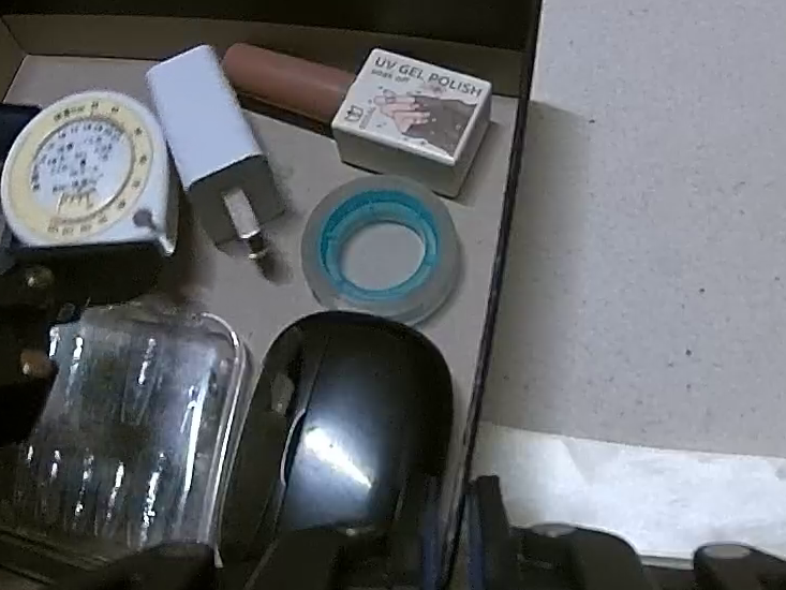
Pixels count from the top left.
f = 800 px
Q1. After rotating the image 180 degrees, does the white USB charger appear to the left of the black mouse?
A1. no

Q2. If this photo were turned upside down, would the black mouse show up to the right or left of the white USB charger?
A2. left

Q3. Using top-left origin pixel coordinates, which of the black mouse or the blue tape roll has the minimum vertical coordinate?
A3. the blue tape roll

